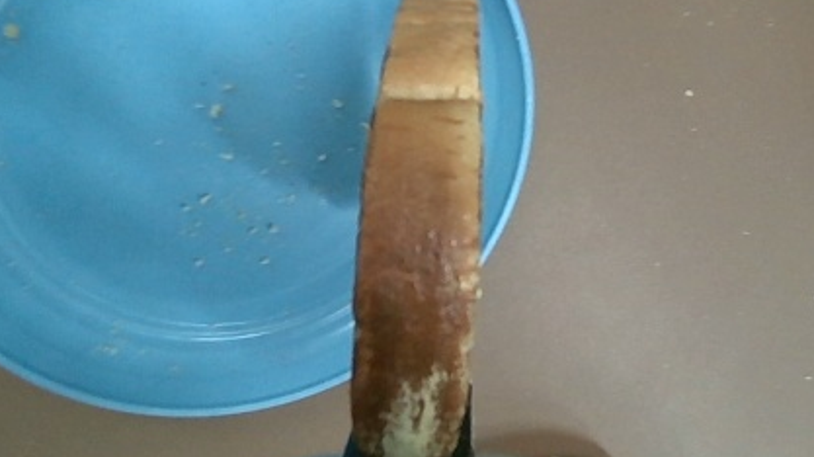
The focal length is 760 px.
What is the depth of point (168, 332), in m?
0.264
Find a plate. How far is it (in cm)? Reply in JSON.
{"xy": [88, 153], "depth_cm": 23.7}
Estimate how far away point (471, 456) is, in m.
0.131
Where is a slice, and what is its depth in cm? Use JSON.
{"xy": [420, 288], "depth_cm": 11.2}
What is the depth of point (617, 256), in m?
0.354
